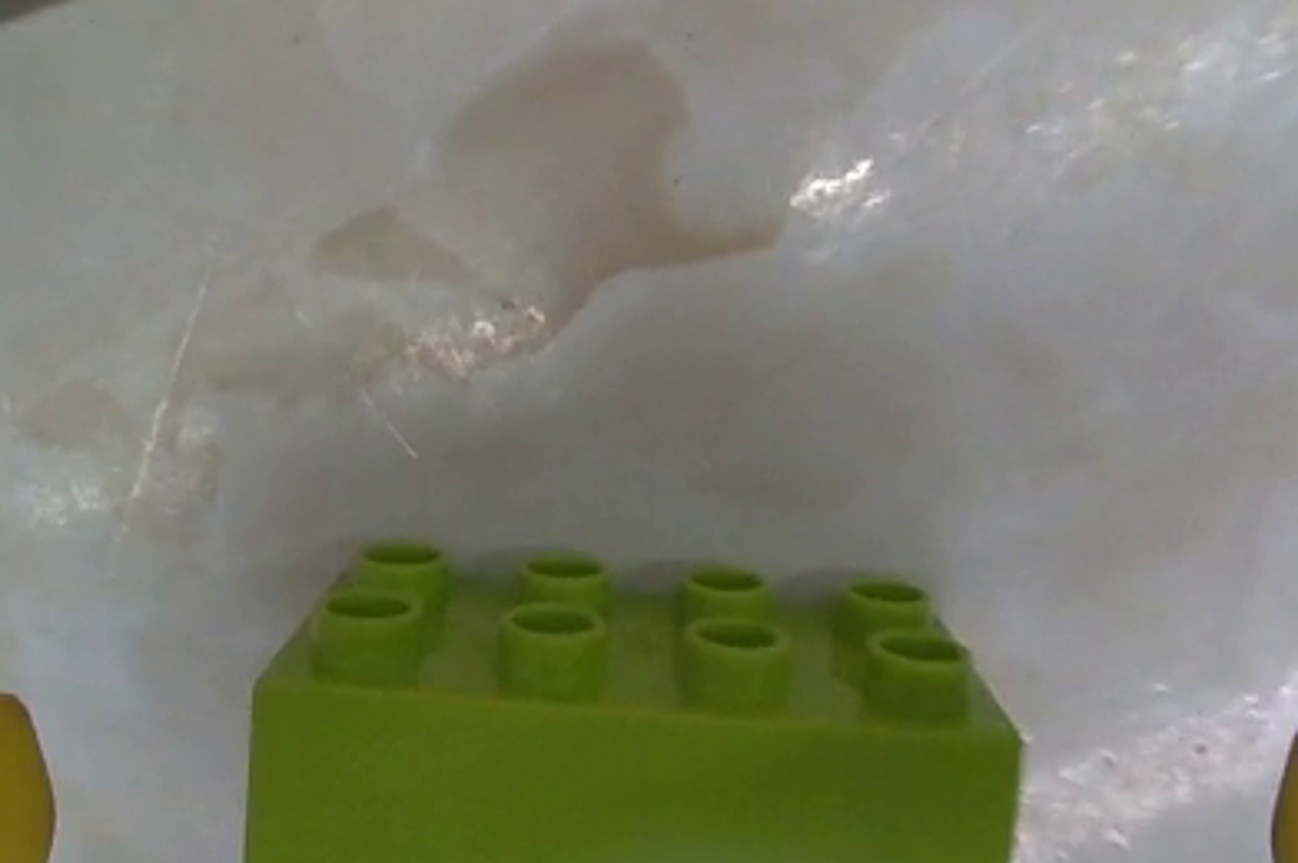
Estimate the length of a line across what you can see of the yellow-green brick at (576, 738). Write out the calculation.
True span ≈ 6.3 cm
Endpoints: (255, 714), (1019, 773)
Span in pixels = √((1019 − 255)² + (773 − 714)²) = 766 px
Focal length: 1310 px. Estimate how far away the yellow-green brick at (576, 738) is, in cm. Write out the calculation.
Distance = focal length × true span ÷ span in pixels = 1310 × 6.3 ÷ 766 = 10.8 cm
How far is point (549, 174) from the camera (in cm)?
13.4
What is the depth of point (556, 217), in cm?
13.4
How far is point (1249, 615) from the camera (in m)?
0.138
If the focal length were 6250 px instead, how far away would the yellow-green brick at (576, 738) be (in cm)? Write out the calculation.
Distance = focal length × true span ÷ span in pixels = 6250 × 6.3 ÷ 766 = 51.4 cm
